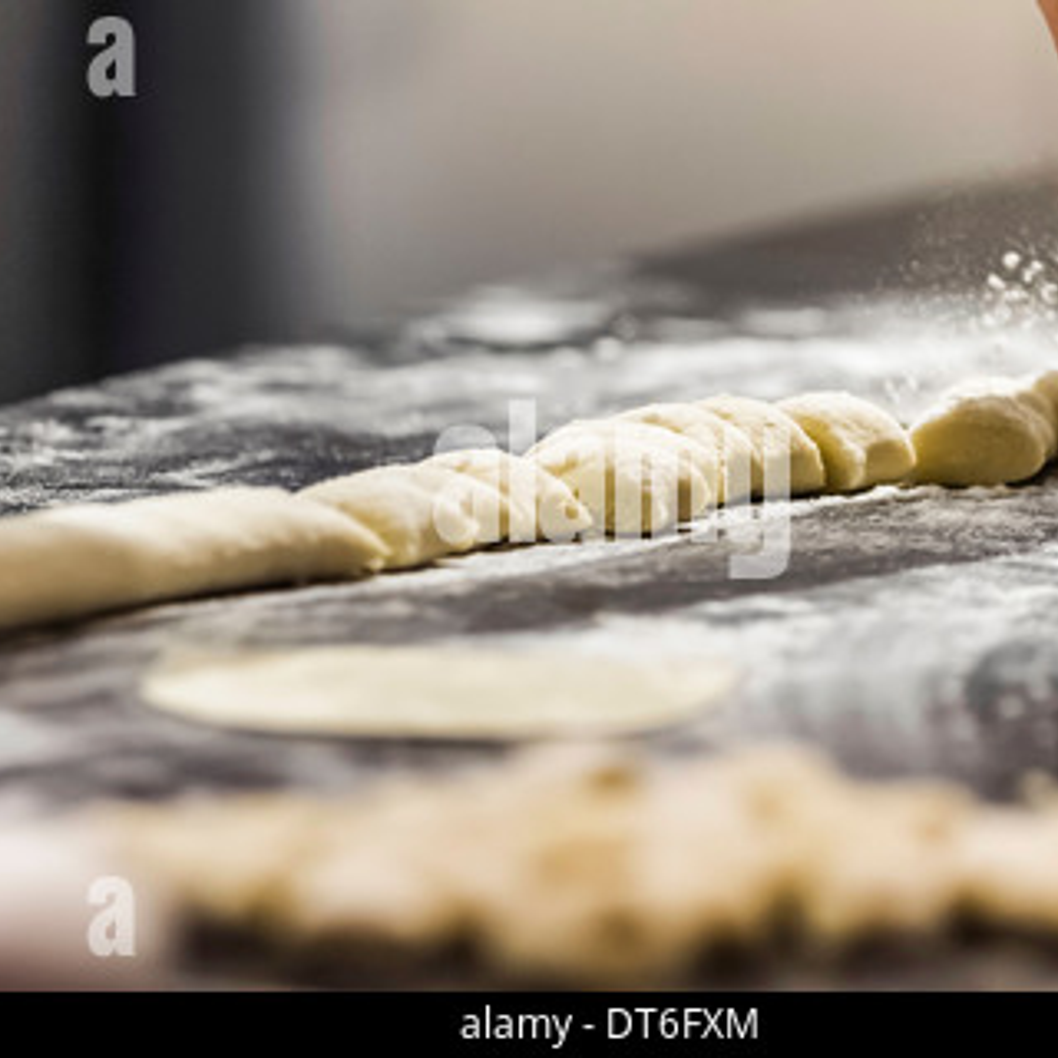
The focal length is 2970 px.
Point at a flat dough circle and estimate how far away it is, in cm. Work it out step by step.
Location: (434, 689)
Edges: (143, 689), (725, 695)
Span in the image = sqrt((725 - 143)**2 + (695 - 689)**2) = 582 px
Physical span ~ 16.0 cm
Depth = focal length * physical span / span in the image = 2970 * 16.0 / 582 = 81.6 cm
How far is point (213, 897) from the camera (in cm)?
67.7
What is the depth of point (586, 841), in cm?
68.5
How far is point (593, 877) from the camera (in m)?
0.674
